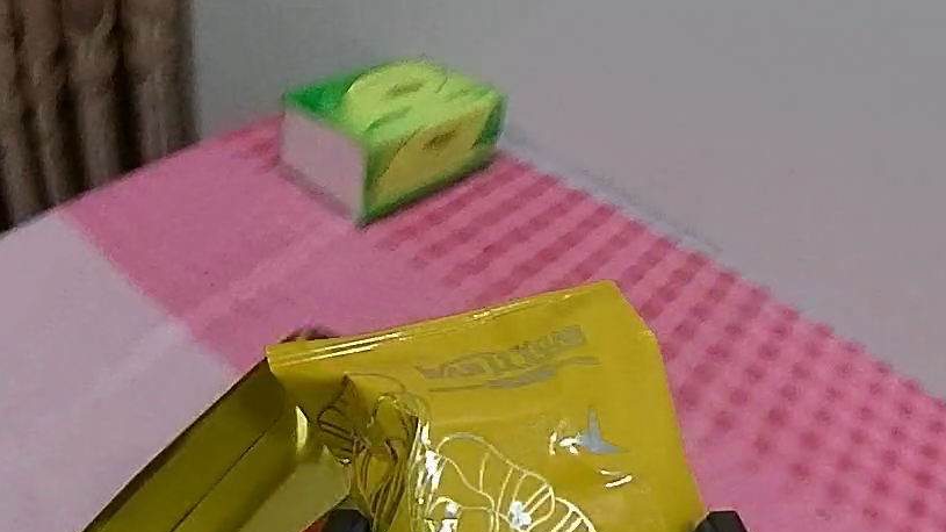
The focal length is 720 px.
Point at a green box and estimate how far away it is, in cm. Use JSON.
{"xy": [392, 133], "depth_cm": 43.2}
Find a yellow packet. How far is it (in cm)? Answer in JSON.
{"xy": [508, 443], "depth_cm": 11.8}
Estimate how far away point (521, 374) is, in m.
0.128
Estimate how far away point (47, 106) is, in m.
0.692
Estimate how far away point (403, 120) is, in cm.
44.2
